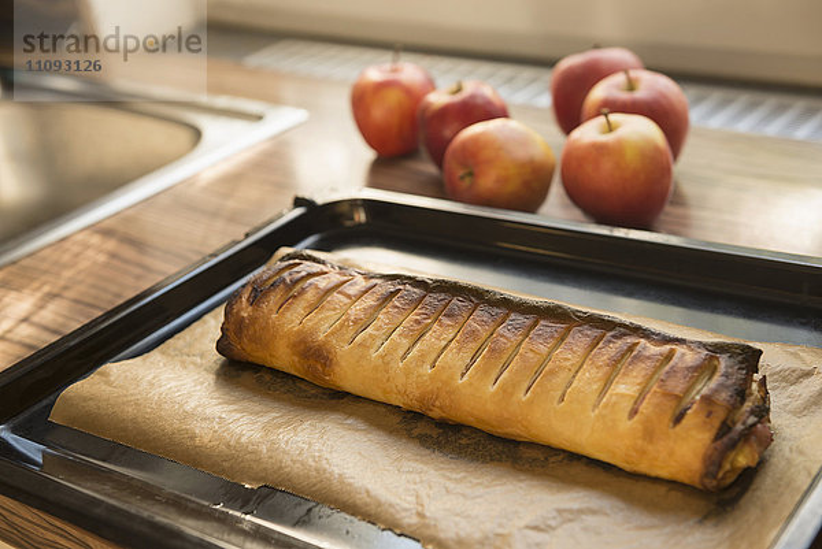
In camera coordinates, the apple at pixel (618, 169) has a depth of 843 millimeters.
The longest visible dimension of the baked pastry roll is 299 millimeters.
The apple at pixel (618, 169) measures 77 millimeters across.
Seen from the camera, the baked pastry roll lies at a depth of 673 millimeters.
